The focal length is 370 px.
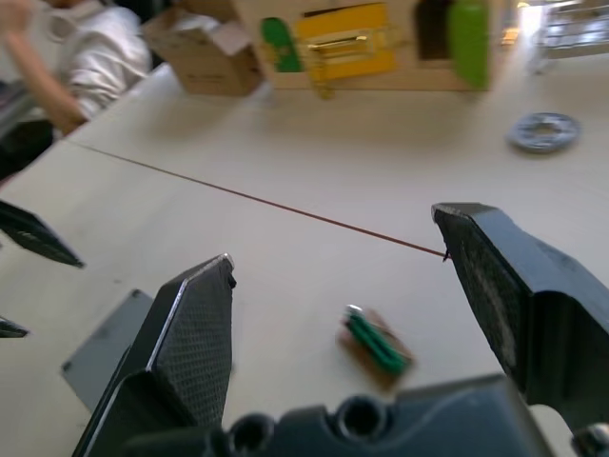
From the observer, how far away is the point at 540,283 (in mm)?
61

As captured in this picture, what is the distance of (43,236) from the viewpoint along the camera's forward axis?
23.4 cm

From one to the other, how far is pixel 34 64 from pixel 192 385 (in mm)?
1059

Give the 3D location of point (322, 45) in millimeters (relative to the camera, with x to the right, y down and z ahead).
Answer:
(19, -190, 394)

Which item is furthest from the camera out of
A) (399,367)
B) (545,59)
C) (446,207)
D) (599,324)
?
(545,59)

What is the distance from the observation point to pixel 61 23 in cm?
92.4

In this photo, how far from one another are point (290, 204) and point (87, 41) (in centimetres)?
87.2

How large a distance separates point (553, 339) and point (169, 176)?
457 mm

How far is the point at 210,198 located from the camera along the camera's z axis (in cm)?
39.3

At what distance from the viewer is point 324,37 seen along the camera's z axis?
0.386 metres

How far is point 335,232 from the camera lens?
29.6 cm

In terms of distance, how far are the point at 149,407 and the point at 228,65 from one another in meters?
0.506

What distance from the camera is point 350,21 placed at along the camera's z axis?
1.184 feet

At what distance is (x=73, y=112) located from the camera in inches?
33.60

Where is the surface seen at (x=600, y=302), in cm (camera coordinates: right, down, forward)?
(4.6, 1.2, 5.7)

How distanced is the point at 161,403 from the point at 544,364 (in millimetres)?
67

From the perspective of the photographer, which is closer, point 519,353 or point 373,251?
point 519,353

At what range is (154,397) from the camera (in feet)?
0.209

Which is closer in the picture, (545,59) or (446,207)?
(446,207)

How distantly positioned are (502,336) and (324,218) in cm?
24.1

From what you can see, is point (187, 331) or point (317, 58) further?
point (317, 58)

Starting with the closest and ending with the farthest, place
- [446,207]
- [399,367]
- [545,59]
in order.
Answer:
[446,207] < [399,367] < [545,59]

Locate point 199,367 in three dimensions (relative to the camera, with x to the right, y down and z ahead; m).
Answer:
(-0.021, 0.029, 0.074)
